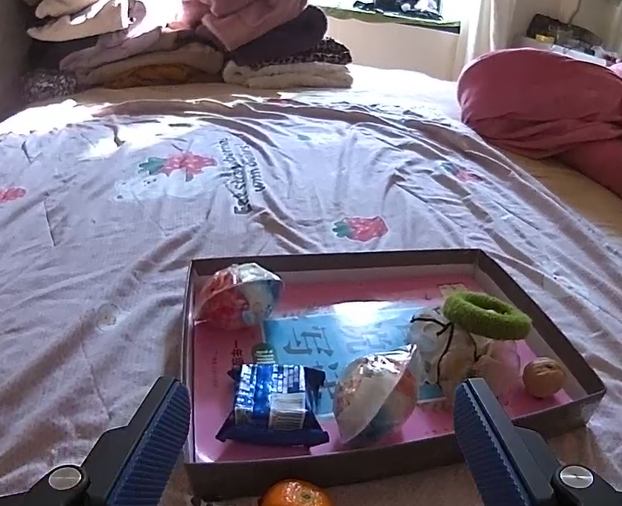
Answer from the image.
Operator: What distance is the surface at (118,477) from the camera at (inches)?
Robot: 2.9 in
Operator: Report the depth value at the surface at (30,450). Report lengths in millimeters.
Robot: 246 mm
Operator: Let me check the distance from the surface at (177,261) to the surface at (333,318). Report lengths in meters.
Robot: 0.170 m
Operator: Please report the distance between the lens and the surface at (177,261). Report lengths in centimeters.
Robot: 45.3 cm
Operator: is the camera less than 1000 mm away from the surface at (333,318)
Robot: yes
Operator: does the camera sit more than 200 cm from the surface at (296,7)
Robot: no
